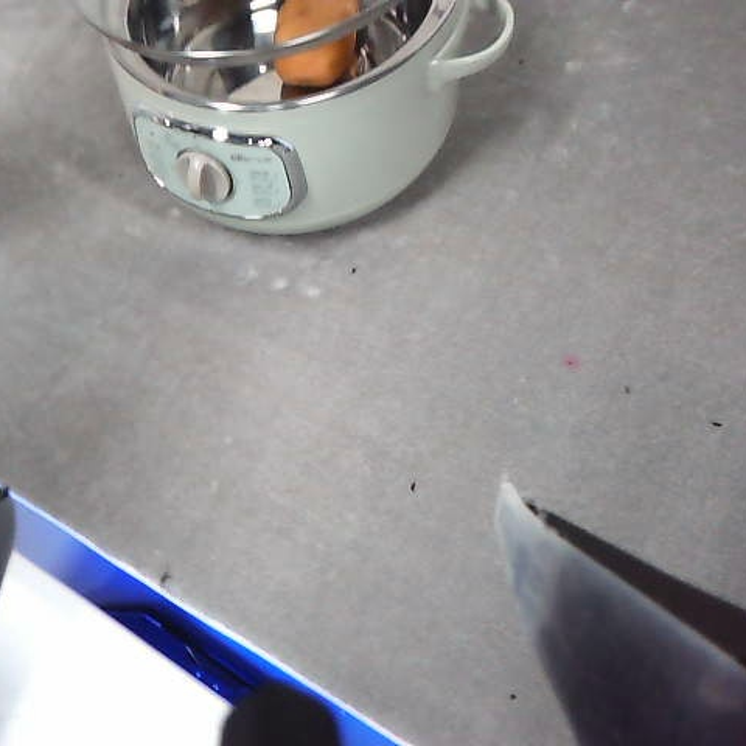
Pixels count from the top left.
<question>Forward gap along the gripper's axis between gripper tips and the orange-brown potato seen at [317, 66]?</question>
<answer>41.3 centimeters</answer>
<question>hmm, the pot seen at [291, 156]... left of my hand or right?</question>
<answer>right</answer>
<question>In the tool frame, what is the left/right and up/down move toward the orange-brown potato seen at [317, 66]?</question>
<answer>right: 3.4 centimeters and up: 9.3 centimeters</answer>
